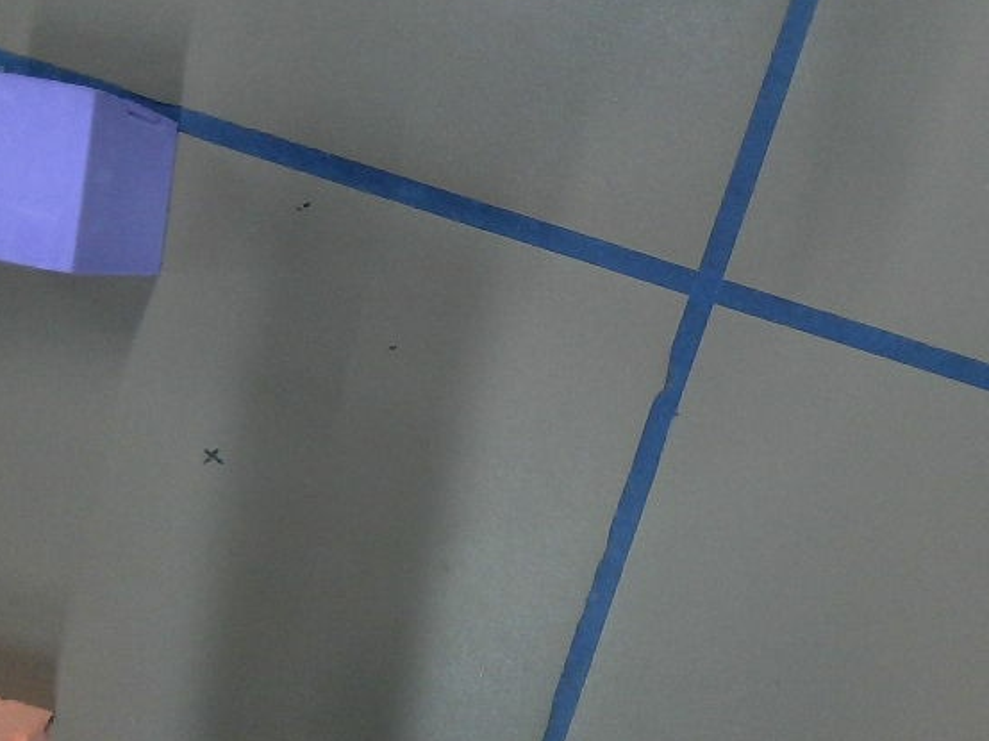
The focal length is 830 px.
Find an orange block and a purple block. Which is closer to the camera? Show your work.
Orange block: pixel (2, 731), depth ≈ 32.3 cm
Purple block: pixel (65, 165), depth ≈ 26.2 cm
Comparison: 26.2 < 32.3
Closer: purple block
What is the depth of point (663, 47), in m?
0.314
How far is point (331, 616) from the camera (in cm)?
33.4
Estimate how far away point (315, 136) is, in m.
0.319
